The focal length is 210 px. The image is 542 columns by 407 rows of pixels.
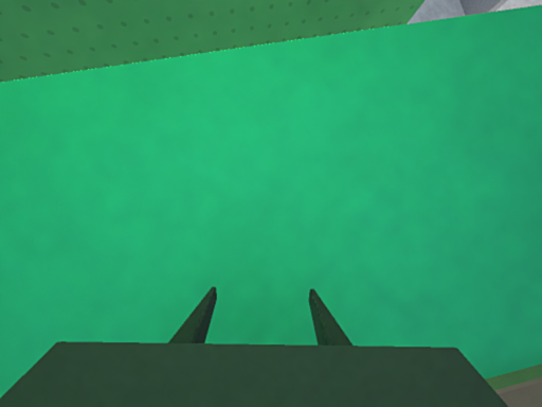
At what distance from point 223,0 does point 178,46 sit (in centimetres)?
10.3

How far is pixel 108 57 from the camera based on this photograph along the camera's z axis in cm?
33.2

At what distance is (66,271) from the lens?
14.2 cm

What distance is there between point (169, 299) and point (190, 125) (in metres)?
0.131

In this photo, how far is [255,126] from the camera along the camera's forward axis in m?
0.170

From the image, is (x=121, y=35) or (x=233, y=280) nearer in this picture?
(x=233, y=280)

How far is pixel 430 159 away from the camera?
7.25 inches

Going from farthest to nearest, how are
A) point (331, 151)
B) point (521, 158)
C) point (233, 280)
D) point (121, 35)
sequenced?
point (121, 35) > point (521, 158) > point (331, 151) > point (233, 280)

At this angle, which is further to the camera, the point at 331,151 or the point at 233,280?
the point at 331,151

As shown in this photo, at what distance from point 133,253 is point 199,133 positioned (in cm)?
10.2

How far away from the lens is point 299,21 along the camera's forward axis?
0.358m

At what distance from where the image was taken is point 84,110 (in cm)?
15.6

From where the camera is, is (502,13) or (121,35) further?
(121,35)

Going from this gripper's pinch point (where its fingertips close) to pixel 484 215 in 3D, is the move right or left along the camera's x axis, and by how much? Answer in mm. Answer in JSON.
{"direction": "right", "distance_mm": 193}

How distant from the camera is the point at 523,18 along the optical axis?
217 mm

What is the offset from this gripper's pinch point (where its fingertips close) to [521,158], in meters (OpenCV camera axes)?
(0.240, -0.094, 0.077)

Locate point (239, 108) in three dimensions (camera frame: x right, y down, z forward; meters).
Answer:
(-0.026, -0.078, 0.170)

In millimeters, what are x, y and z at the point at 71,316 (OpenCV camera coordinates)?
(-134, 76, 139)

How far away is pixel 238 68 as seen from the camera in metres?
0.175

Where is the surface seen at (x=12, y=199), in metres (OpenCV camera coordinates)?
(-0.179, -0.003, 0.144)

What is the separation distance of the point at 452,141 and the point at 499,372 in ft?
0.639

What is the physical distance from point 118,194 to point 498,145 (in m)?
0.330

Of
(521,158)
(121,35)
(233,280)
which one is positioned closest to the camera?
(233,280)

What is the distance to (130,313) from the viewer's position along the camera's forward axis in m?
0.143

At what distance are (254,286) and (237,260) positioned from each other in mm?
23

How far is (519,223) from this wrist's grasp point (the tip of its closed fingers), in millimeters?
240
